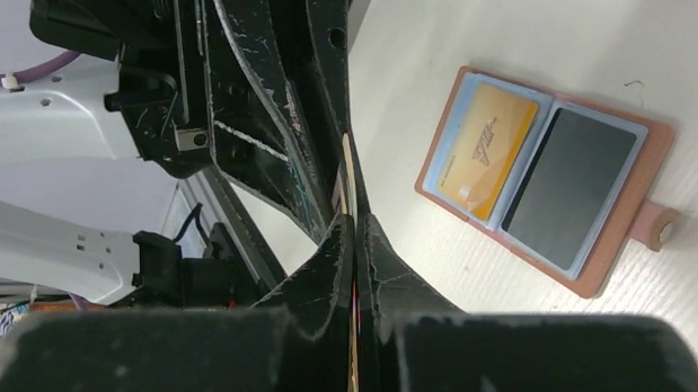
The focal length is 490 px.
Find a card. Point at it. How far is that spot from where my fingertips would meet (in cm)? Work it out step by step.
Where the fingertips would meet: at (355, 223), depth ≈ 15.0 cm
Card: at (501, 113), depth ≈ 33.4 cm
Forward = object depth − fingertip depth = 33.4 − 15.0 = 18.4 cm
Right of the fingertips ≈ 9.8 cm
Down from the fingertips ≈ -5.5 cm
Distance = √(forward² + right² + down²) = √(18.4² + 9.8² + (-5.5)²) = 21.6 cm
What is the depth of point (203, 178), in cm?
76.1
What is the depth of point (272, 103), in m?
0.179
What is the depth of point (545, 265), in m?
0.292
